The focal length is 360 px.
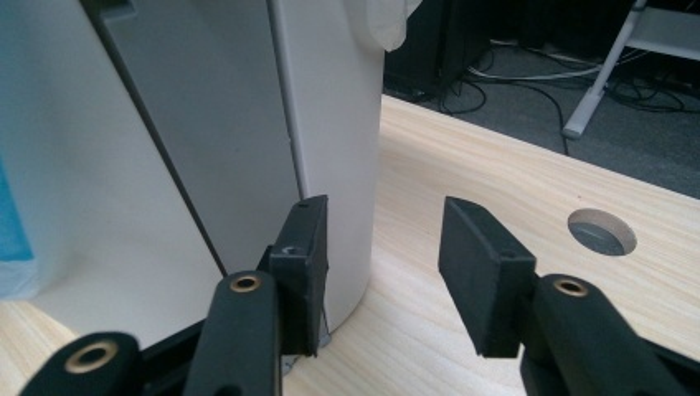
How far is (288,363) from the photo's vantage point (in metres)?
0.219

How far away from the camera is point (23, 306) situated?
10.19 inches

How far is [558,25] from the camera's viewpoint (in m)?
1.853

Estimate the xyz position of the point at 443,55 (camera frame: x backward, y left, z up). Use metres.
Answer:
(-1.465, -0.383, 0.584)

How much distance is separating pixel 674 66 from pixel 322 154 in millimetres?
2244

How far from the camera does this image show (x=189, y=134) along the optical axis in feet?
0.302

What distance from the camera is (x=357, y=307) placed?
25.0 centimetres

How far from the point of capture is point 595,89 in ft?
5.252

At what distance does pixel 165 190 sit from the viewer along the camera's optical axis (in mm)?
96

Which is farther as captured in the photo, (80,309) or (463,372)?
(463,372)

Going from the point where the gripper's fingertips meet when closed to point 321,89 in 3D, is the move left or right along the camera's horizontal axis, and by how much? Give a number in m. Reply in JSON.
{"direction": "left", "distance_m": 0.018}

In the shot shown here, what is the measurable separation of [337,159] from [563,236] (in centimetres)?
23.6

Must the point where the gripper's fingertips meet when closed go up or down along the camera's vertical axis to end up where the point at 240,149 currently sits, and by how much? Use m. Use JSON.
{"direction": "up", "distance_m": 0.021}

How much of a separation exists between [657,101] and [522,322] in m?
2.137

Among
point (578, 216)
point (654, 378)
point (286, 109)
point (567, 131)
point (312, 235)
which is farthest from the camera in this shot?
point (567, 131)

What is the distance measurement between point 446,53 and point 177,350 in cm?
159.7

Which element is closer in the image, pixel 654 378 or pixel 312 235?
pixel 654 378

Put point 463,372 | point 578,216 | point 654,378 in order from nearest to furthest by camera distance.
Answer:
1. point 654,378
2. point 463,372
3. point 578,216

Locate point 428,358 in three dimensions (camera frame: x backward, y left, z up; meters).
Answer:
(-0.224, -0.049, -0.101)

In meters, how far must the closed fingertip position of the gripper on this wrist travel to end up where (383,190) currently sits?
0.219

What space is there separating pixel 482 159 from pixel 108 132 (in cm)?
33.4

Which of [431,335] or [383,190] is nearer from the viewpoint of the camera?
[431,335]

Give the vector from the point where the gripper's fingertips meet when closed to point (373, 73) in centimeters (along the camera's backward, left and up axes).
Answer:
(-2.8, -0.1, 5.5)

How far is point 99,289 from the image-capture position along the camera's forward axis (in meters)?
0.114

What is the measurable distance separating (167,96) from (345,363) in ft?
0.635

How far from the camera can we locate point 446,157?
0.361 metres

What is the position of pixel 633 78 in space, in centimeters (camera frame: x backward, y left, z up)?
(-176.0, -140.2, 59.2)
